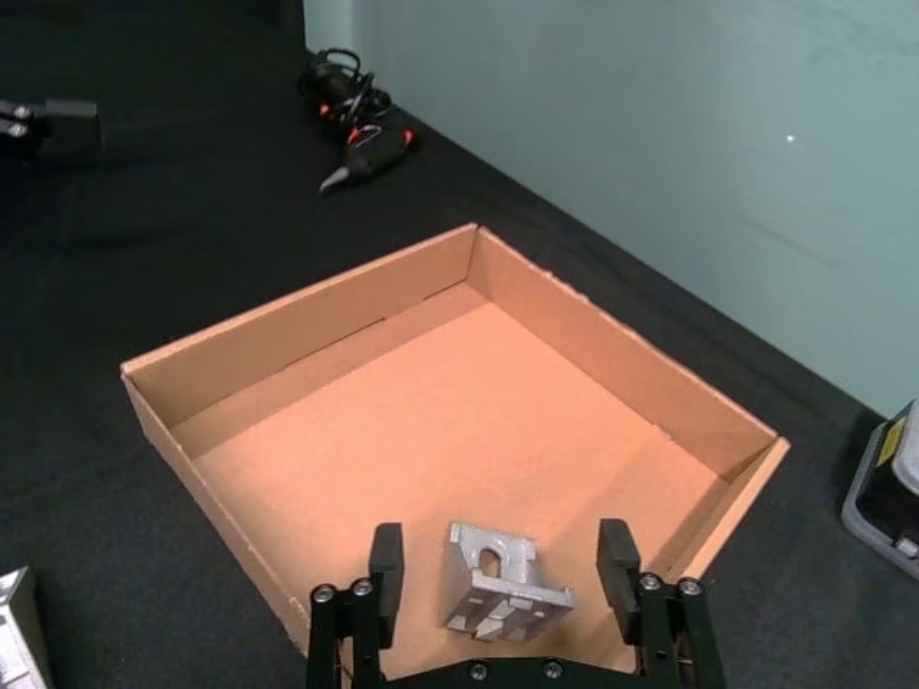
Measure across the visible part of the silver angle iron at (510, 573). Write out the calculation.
Physical size ~ 3.6 cm
Endpoints: (507, 638), (512, 536)
Size in pixels = sqrt((512 - 507)**2 + (638 - 536)**2) = 102 px
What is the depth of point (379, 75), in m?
0.97
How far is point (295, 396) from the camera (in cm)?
26.8
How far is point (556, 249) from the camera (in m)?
0.40
